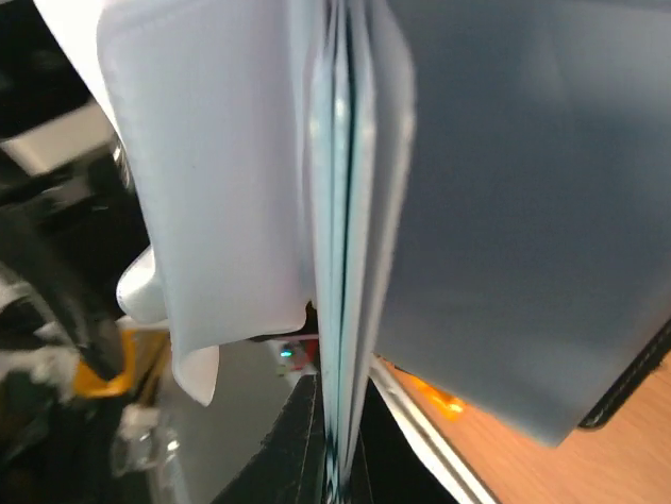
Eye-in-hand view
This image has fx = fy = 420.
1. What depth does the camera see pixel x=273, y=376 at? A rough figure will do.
25in.
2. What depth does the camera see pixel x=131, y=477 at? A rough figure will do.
36in.
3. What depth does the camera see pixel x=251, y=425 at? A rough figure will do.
26in.
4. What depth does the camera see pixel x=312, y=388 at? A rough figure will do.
3in.
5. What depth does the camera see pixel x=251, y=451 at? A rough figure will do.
25in.
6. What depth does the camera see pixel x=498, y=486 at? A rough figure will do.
15in.
